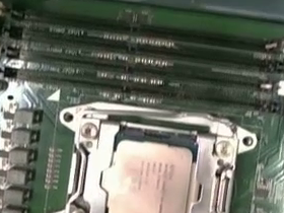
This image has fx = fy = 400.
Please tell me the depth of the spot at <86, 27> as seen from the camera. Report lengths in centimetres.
Approximately 21.1 centimetres.
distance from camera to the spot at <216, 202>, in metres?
About 0.206 metres from the camera.
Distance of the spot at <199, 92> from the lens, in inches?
Roughly 8.2 inches.
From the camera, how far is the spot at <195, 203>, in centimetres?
The depth is 20.5 centimetres.
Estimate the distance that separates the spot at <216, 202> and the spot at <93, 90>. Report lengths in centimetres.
8.6 centimetres
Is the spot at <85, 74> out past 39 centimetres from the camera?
no
